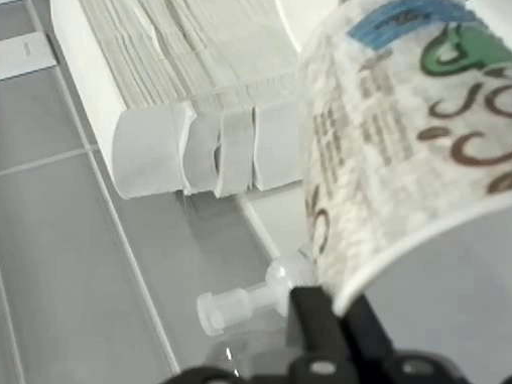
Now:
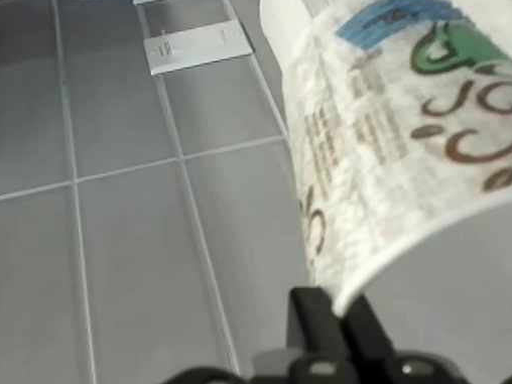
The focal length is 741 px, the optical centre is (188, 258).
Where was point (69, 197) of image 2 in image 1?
out of view
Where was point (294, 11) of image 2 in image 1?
[78, 21]
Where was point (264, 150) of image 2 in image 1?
[66, 165]
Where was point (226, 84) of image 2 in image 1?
[28, 98]
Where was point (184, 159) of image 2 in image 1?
out of view
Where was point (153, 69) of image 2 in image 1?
out of view
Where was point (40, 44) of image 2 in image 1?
out of view
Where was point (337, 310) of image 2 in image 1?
on the gripper
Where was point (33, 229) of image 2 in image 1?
out of view
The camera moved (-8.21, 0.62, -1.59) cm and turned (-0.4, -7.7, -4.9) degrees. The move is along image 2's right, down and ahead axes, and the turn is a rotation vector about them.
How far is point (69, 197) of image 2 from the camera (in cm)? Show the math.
In image 1: out of view, so can't triangulate
Depth ≈ 65.8 cm
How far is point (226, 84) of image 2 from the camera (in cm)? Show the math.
In image 1: (28, 98)
Lens distortion: small
With the camera's turn undone = (28, 98) rotated by (0.4, 7.7, 4.9) degrees = (144, 87)
Parallax in x = 144 − 226 = -82 px
Pixels from centre = 144 − 188 = -44 px
Depth = (focal length × move right − pixels from centre × move ahead) ÷ parallax = (741 × (-8.21) − (-44) × (-1.59)) ÷ (-82) = (-6083.61 − 69.96) ÷ (-82) = -6153.57 ÷ (-82) = 75.0 cm
